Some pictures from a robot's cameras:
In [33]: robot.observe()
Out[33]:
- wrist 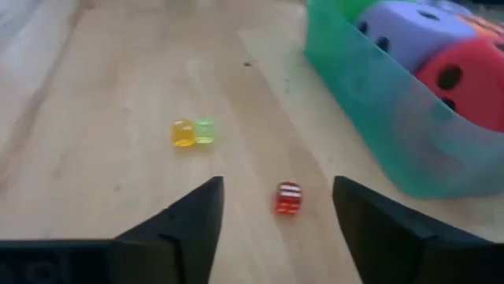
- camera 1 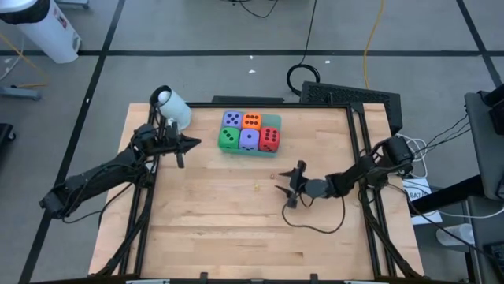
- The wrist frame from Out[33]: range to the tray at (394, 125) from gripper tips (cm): 12
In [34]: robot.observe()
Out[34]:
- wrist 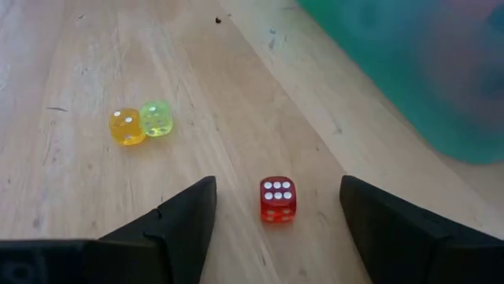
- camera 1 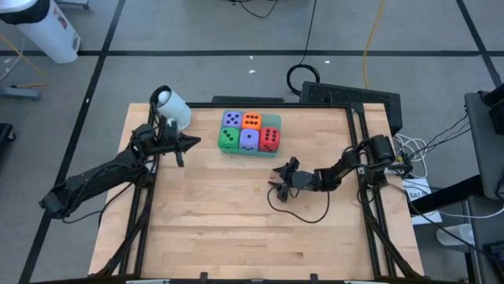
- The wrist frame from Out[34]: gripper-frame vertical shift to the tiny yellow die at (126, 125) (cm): up 2
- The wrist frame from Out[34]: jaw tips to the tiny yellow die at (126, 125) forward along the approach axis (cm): 2
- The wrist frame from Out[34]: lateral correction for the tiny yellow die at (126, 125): left
